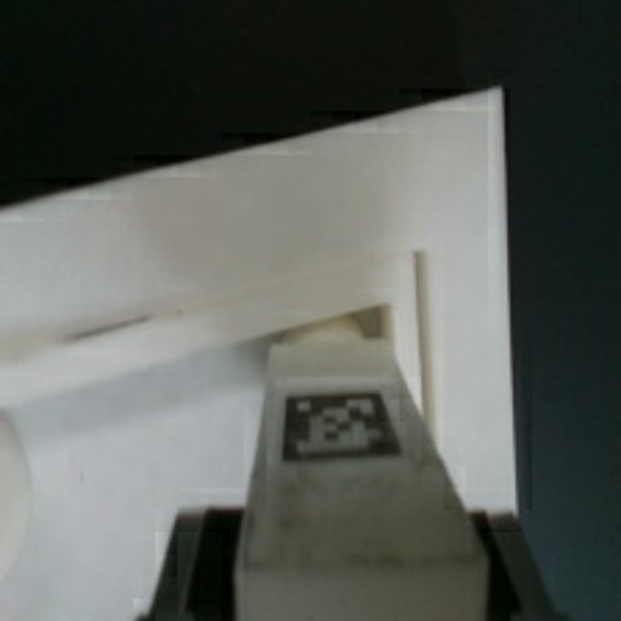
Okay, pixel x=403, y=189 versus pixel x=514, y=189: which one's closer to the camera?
pixel x=403, y=189

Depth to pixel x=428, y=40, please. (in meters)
0.128

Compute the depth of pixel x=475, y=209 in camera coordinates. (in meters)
0.106

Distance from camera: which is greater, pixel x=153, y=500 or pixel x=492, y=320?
pixel x=153, y=500

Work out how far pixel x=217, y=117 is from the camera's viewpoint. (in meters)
0.131

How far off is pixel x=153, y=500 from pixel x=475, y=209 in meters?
0.111

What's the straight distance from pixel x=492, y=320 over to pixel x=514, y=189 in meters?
0.036

